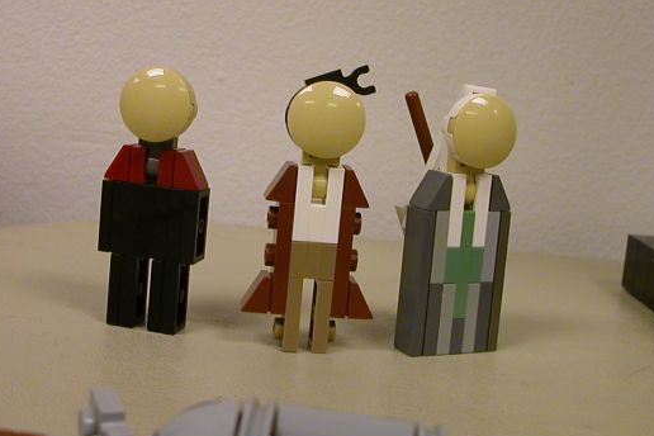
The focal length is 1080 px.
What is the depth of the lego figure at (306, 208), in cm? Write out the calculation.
Edge pixels: (319, 75), (314, 352)
Actual span ≈ 5.9 cm
Span in pixels = sqrt((319 - 314)^2 + (352 - 75)^2) = 277 px
Depth = focal length * actual span / span in pixels = 1080 * 5.9 / 277 = 23.0 cm
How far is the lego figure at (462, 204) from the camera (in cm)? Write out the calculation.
Edge pixels: (468, 86), (451, 354)
Actual span ≈ 6.0 cm
Span in pixels = sqrt((468 - 451)^2 + (354 - 86)^2) = 269 px
Depth = focal length * actual span / span in pixels = 1080 * 6.0 / 269 = 24.1 cm
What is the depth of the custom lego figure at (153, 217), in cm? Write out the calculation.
Edge pixels: (164, 67), (146, 329)
Actual span ≈ 5.7 cm
Span in pixels = sqrt((164 - 146)^2 + (329 - 67)^2) = 263 px
Depth = focal length * actual span / span in pixels = 1080 * 5.7 / 263 = 23.4 cm
